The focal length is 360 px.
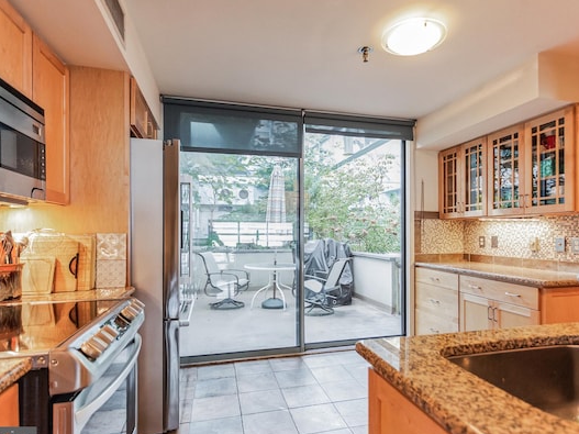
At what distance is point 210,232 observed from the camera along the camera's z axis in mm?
3469

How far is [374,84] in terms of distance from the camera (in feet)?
9.35

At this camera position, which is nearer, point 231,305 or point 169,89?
point 169,89

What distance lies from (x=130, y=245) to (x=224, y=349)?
68.4 inches

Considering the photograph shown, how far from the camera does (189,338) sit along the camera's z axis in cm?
342

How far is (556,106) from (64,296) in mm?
3265

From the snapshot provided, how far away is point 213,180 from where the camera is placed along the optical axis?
3460 millimetres

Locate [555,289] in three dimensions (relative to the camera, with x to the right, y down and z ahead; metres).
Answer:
(1.74, 0.48, 2.24)

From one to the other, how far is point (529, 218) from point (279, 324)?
252 cm

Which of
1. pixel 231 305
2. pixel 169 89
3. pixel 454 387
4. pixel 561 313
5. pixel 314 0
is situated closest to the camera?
pixel 454 387

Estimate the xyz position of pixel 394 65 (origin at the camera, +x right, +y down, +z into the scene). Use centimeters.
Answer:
(75, -108, 250)

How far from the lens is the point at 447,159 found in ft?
12.1

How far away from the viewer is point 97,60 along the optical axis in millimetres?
2037

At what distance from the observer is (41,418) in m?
1.09

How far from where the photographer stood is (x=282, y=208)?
357cm

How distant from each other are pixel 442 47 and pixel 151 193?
203 cm

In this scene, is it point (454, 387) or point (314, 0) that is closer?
point (454, 387)

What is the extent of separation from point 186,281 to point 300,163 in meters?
1.59

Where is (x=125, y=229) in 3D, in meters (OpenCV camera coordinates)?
(-0.94, 0.07, 2.13)

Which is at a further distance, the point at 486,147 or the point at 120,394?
the point at 486,147

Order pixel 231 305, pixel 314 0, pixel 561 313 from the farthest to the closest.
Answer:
1. pixel 231 305
2. pixel 561 313
3. pixel 314 0

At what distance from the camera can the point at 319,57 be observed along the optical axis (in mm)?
2431

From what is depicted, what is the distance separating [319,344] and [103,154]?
266 centimetres
